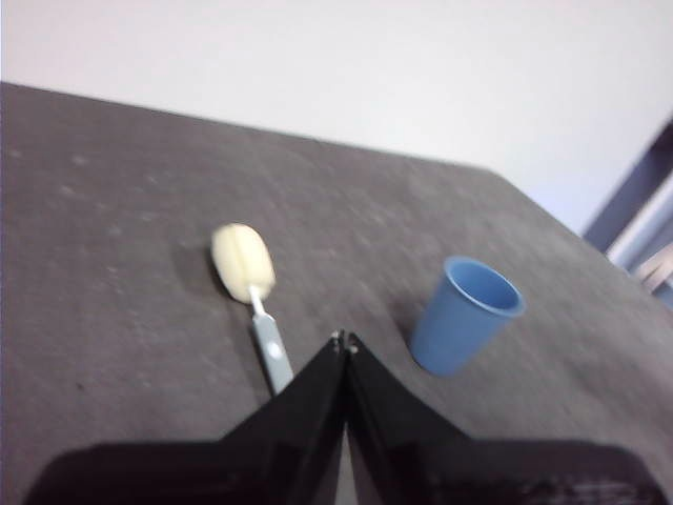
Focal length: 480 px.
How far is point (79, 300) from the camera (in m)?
0.397
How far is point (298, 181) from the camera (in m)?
0.740
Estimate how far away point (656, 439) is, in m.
0.557
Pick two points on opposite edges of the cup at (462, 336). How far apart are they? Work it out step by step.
Physical span ~ 12.1 cm
Edge pixels: (445, 375), (492, 269)
Span in pixels = sqrt((492 - 445)**2 + (375 - 269)**2) = 116 px
